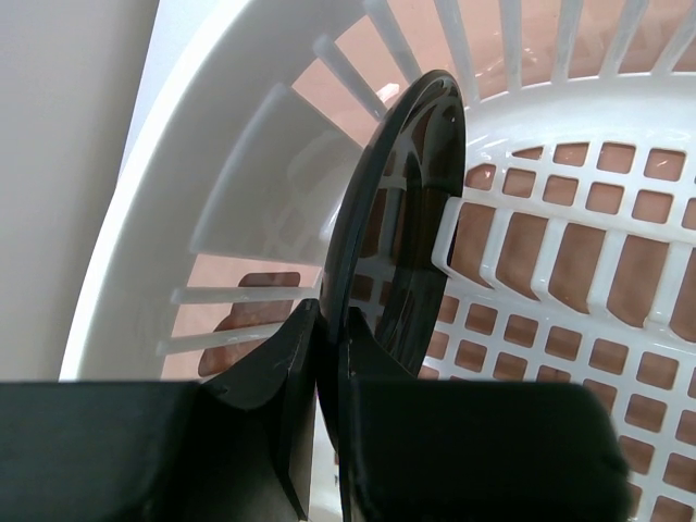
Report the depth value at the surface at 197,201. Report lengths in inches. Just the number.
6.4
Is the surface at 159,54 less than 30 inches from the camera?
Yes.
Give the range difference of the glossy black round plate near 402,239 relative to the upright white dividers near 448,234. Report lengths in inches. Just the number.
-1.2
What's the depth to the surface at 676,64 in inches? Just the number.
7.9
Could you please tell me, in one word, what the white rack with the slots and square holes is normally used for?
Drying
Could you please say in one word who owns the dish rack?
Unknown
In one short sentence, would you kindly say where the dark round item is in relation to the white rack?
The dark round item is in the white rack.
